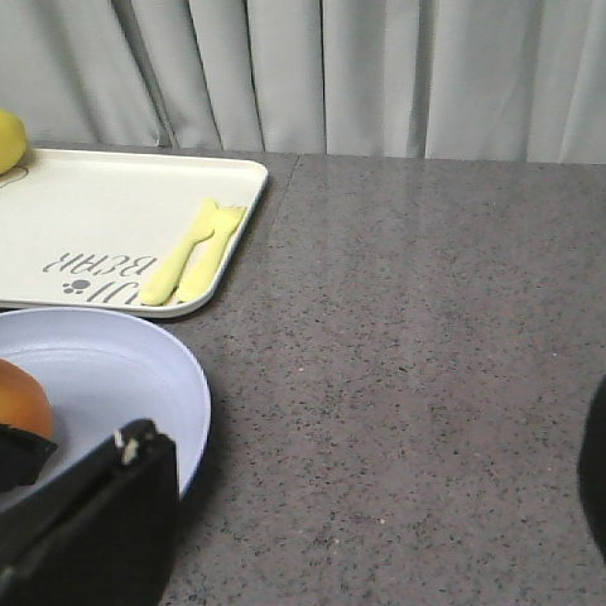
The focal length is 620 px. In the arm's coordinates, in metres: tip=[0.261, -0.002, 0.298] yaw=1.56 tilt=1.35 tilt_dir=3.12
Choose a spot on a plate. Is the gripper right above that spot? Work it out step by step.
Plate: pixel (114, 366)
Where the gripper would land: below the image
Error right in the image: about -0.161 m
Error up in the image: about 0.223 m
Image right, in the arm's axes = (cos(yaw), sin(yaw)) = (cos(1.56), sin(1.56)) = (0.011, 1.000)
Image up, in the arm's axes = (-sin(yaw), cos(yaw)) = (-1.000, 0.011)
Move = error right * image right + error up * image up = -0.161 * (0.011, 1.000) + 0.223 * (-1.000, 0.011) = (-0.225, -0.159) m
Goal = tip + move = (0.261, -0.002) + (-0.225, -0.159) = (0.036, -0.161) m
Length of the move = sqrt((-0.225)^2 + (-0.159)^2) = 0.276 m
Lined up (within 0.02 m)? 0.276 >= 0.02, so no
